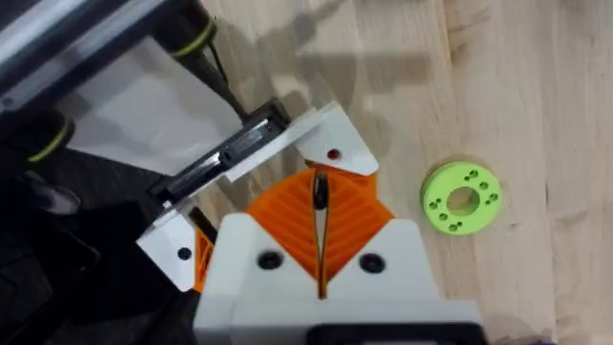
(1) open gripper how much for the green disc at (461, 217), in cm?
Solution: 9.0 cm
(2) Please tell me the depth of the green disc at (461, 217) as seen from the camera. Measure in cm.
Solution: 41.2 cm
